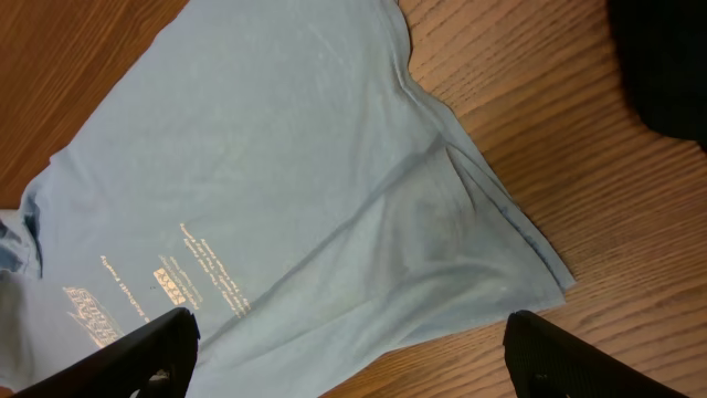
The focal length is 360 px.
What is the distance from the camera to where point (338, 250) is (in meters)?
0.289

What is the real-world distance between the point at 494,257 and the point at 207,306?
0.270 m

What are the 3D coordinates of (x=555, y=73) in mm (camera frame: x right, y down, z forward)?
(122, -74, 212)

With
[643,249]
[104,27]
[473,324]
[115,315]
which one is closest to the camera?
[643,249]

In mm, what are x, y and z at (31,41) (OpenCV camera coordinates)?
(-299, -146, 334)

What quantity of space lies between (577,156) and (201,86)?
278mm

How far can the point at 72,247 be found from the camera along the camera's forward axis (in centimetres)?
39.2

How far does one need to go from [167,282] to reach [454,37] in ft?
1.115

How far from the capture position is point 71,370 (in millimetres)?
61

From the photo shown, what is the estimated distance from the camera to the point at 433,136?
0.243 meters

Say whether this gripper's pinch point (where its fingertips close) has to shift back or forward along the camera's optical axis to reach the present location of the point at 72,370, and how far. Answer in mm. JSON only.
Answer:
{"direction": "back", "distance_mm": 34}

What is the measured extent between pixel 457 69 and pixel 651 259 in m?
0.169

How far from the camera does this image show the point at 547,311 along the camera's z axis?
0.820 ft

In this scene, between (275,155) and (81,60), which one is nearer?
(275,155)

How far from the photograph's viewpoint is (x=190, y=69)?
28.9 cm

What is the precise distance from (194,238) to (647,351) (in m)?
0.361

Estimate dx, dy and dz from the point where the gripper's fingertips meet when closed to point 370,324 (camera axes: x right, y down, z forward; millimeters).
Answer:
(17, 71, 203)

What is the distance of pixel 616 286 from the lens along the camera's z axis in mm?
231

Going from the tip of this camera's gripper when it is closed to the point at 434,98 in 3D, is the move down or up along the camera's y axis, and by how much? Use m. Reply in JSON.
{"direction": "up", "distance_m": 0.100}

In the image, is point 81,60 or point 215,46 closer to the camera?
point 215,46

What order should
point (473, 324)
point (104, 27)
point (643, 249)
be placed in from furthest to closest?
point (104, 27), point (473, 324), point (643, 249)

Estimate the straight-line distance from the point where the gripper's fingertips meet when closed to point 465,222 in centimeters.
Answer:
17.7

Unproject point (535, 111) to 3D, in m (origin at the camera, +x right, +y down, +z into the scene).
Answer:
(0.115, -0.053, 0.221)

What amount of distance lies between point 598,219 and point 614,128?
0.057m

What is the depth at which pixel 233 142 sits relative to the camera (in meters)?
0.294

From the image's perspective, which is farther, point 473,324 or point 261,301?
point 261,301

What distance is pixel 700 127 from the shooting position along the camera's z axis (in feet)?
0.585
